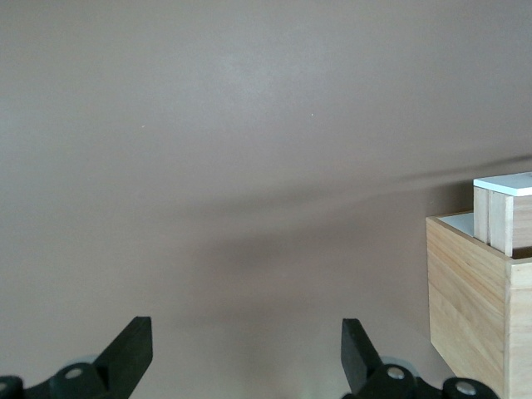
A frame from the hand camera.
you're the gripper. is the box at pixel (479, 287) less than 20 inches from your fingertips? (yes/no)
Yes.
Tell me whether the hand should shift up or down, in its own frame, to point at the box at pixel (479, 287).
Down.
